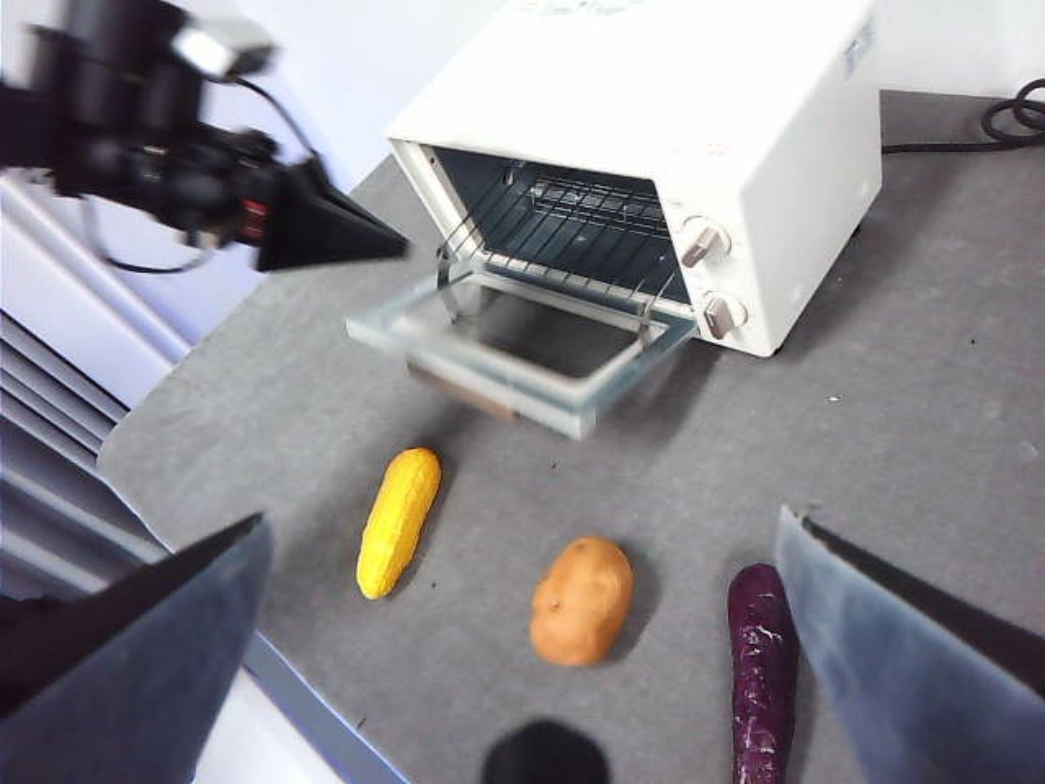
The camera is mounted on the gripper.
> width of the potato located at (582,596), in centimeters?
6.2
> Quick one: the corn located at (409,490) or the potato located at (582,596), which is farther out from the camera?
corn
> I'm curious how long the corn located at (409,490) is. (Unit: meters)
0.133
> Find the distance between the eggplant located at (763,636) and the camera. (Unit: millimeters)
454
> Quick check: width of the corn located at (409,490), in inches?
1.7
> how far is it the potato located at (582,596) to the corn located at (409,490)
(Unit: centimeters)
20.0
